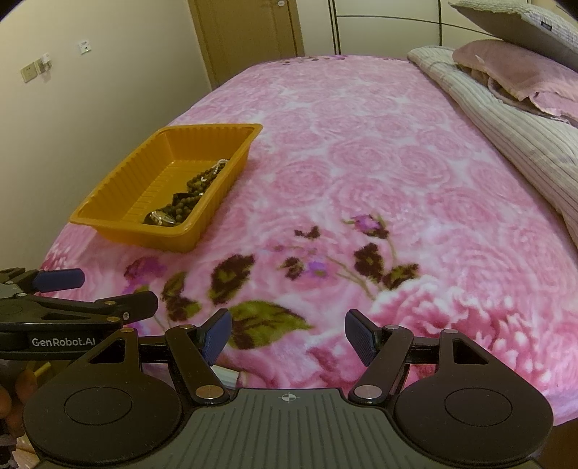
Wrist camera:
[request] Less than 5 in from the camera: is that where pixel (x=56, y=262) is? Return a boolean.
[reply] False
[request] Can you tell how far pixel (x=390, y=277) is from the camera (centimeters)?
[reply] 24.2 cm.
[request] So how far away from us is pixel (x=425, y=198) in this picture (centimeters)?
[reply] 32.4 cm.
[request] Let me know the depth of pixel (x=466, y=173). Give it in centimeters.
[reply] 35.8 cm.
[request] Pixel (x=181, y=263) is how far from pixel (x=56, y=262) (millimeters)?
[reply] 265 mm.
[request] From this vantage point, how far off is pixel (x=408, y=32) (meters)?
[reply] 1.447 m.
